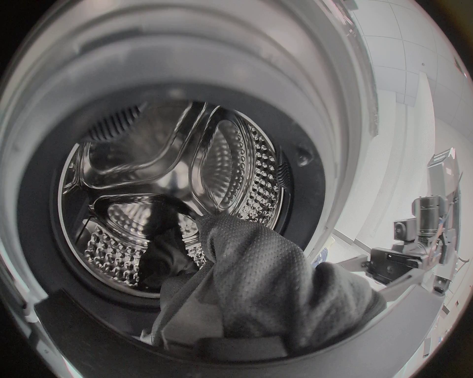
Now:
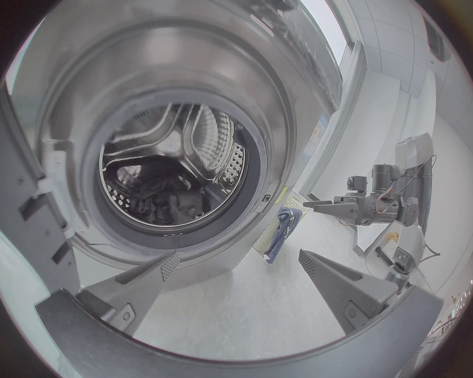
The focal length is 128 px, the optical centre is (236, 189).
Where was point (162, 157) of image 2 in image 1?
[164, 196]
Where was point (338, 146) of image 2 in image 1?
hidden
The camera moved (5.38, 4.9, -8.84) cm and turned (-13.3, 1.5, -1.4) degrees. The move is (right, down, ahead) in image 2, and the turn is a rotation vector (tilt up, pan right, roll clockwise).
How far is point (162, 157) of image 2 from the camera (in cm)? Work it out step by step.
Same point in image 1: (164, 196)
Lens distortion: too large to triangulate
Depth ≈ 39.5 cm
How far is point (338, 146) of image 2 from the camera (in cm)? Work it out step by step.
Same point in image 1: hidden, so can't triangulate
Depth ≈ 182.3 cm
